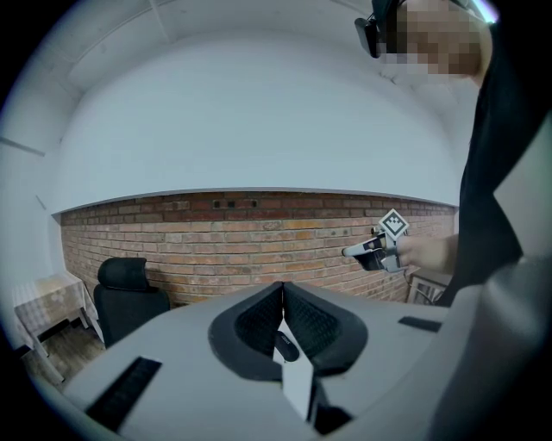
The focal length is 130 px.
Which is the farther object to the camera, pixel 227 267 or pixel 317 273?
pixel 317 273

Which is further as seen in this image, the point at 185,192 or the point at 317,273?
the point at 317,273

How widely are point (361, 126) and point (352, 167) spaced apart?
1.078 ft

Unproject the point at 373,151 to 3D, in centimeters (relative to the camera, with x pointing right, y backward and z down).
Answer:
(57.8, -62.2, -41.4)

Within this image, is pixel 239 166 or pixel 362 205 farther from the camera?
pixel 362 205

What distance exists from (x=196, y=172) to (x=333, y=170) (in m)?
0.625

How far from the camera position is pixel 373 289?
784 millimetres

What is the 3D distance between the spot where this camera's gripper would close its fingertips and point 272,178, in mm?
483

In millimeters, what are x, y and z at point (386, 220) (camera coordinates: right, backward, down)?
(292, -288, 3)

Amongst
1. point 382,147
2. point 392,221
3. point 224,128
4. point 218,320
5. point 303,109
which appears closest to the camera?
point 218,320

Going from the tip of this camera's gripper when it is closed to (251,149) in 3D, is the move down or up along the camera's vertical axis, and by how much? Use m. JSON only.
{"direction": "up", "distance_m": 0.361}

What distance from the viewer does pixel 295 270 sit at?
0.696 metres

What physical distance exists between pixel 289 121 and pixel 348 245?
0.774m

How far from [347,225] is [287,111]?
0.723 m

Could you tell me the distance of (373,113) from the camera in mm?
632

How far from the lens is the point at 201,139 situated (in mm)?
486

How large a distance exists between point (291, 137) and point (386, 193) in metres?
0.640

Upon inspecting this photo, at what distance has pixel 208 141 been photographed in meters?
0.491

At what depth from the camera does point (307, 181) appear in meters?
0.558

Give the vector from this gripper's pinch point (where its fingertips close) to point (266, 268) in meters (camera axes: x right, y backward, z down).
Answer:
(-0.065, -0.563, 0.208)

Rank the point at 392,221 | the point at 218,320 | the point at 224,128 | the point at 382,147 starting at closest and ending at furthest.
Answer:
the point at 218,320 < the point at 392,221 < the point at 224,128 < the point at 382,147

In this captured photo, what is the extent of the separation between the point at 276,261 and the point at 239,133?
0.662 meters

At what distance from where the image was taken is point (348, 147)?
1.943ft

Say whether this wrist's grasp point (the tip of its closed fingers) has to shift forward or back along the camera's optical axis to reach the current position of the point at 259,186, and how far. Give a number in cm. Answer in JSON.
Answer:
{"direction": "forward", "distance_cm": 41.7}

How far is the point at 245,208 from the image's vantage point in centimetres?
65.9

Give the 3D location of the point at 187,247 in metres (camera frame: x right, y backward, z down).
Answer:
(-0.482, -0.610, 0.150)

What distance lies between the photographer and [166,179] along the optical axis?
18.25 inches
